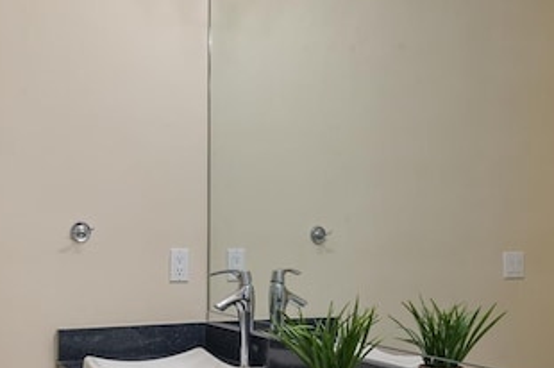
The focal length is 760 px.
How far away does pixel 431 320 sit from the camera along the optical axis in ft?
5.46

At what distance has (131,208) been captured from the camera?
95.7 inches

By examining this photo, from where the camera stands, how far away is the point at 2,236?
2.22 meters

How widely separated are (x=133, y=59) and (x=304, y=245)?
32.7 inches

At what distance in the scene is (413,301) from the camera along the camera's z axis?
5.73ft

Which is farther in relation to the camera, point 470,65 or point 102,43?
point 102,43

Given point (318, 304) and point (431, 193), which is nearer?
point (431, 193)

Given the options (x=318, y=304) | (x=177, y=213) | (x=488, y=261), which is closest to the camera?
(x=488, y=261)

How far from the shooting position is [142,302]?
95.6 inches

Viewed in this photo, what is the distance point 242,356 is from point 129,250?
1.72 ft

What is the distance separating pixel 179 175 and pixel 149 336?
0.54 meters

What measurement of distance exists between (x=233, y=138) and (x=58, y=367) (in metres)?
0.93

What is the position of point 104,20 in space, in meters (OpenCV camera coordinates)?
(-0.55, -0.52, 2.44)

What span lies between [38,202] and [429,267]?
1221 mm

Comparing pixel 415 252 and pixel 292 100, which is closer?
pixel 415 252

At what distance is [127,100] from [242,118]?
1.23 feet

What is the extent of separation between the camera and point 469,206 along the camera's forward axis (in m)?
1.63

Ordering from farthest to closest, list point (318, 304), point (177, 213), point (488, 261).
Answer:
1. point (177, 213)
2. point (318, 304)
3. point (488, 261)

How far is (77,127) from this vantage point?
236 cm

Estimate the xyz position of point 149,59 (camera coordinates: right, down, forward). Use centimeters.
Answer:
(-42, -40, 250)

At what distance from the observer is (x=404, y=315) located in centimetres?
175

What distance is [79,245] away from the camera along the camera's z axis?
2.33 meters

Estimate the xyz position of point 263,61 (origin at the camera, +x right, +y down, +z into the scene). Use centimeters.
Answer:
(-4, -39, 245)
